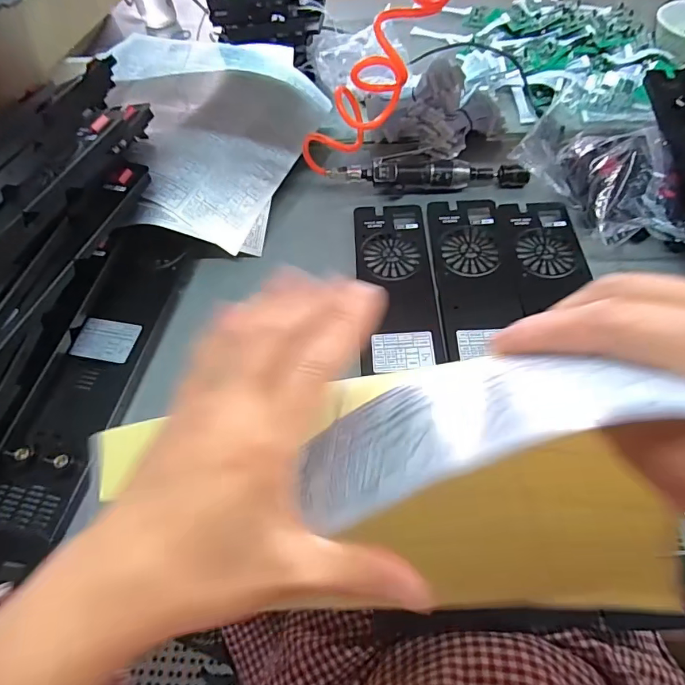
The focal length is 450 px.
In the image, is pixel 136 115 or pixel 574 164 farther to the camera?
pixel 574 164

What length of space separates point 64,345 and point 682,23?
109.9 centimetres

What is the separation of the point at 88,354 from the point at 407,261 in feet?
1.300

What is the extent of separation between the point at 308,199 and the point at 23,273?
36.4cm

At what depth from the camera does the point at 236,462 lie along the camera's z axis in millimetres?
181

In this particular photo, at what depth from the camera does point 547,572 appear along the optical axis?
1.021 feet

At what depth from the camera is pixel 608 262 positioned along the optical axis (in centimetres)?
57.8

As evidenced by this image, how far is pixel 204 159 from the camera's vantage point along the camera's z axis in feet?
1.989

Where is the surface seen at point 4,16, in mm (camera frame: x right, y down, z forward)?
(-449, -436, 618)

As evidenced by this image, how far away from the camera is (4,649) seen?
173 millimetres

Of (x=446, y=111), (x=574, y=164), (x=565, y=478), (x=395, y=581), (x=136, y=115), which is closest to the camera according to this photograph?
(x=395, y=581)

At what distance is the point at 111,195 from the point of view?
54.7 cm

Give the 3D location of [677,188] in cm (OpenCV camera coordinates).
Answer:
(43.8, -20.2, 55.8)

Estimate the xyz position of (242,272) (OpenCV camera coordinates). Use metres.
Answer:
(-0.131, -0.094, 0.603)

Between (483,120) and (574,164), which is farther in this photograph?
(483,120)

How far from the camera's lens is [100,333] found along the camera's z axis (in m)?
0.545

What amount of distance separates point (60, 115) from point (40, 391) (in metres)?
0.331

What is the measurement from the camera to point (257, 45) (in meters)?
0.739

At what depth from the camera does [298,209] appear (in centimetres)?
65.7

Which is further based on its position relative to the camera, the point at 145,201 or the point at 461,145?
the point at 461,145

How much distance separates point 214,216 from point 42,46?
16.45 inches

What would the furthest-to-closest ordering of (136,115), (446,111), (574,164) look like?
(446,111)
(574,164)
(136,115)

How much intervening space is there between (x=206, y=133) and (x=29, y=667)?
2.018 feet
